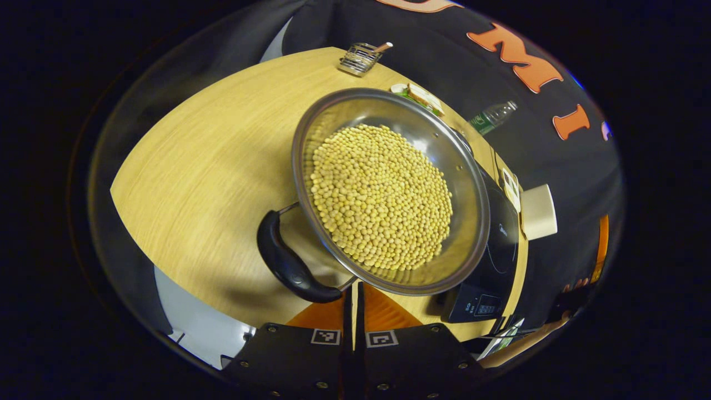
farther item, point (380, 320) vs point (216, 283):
point (216, 283)
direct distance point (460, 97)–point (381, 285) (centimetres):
75.9
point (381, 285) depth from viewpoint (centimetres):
10.7
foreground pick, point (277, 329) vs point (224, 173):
point (277, 329)
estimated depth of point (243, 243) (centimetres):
14.4
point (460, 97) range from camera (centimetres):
48.3
